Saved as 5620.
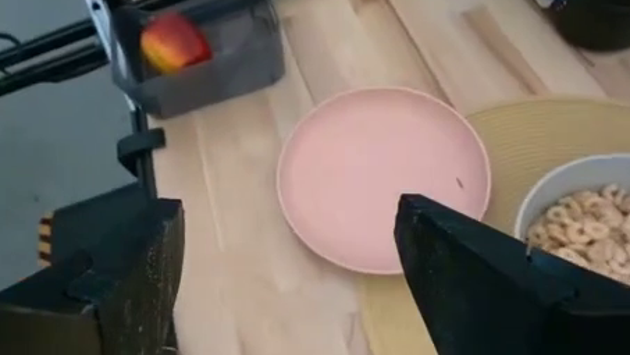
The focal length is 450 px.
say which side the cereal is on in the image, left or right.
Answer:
Right.
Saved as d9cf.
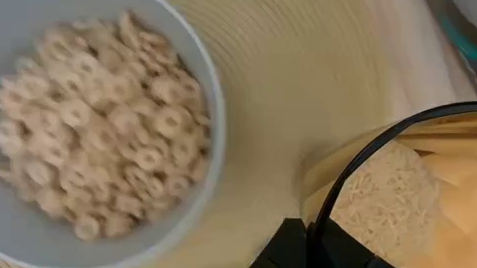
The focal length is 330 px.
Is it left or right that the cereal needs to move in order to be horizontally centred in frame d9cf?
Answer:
Right.
